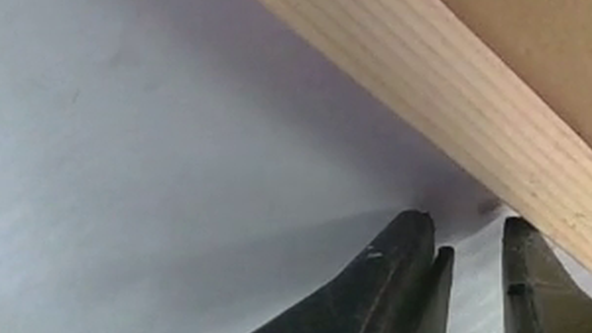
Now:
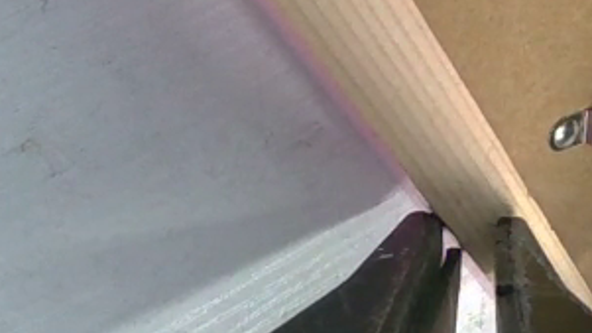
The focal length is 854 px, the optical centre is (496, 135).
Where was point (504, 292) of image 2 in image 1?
on the gripper
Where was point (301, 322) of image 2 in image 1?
on the gripper
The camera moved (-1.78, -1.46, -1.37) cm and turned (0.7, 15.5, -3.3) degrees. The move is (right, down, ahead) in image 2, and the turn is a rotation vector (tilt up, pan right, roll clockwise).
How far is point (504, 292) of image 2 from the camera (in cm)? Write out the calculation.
In image 1: it moves with the camera, so can't triangulate
Estimated depth ≈ 10.8 cm
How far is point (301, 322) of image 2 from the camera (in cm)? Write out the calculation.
In image 1: it moves with the camera, so can't triangulate
Estimated depth ≈ 9.4 cm
